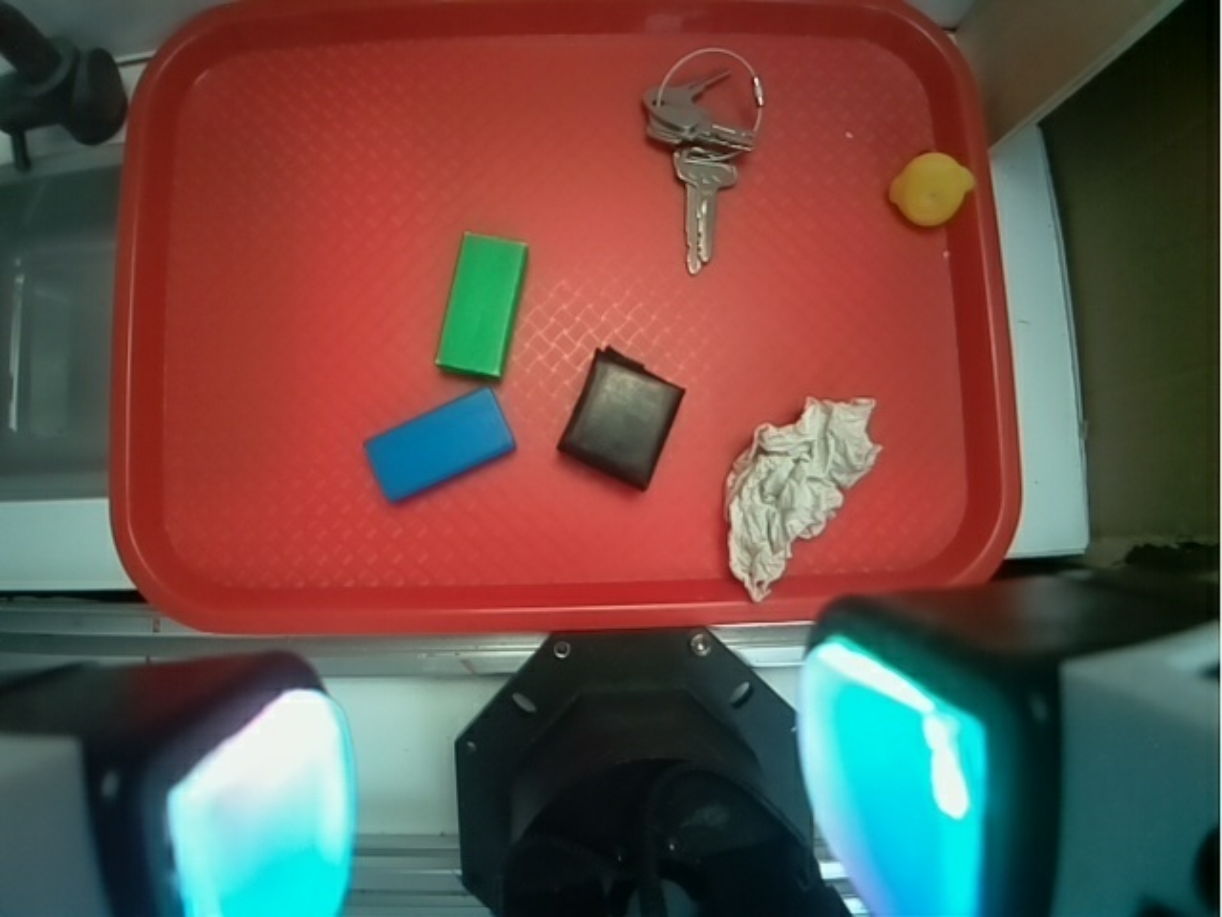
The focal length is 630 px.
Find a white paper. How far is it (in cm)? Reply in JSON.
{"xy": [787, 486], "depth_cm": 27.1}
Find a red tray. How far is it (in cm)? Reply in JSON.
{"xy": [319, 148], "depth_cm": 29.3}
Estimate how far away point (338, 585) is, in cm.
28.6
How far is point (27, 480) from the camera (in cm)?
28.5
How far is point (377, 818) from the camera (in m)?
0.281
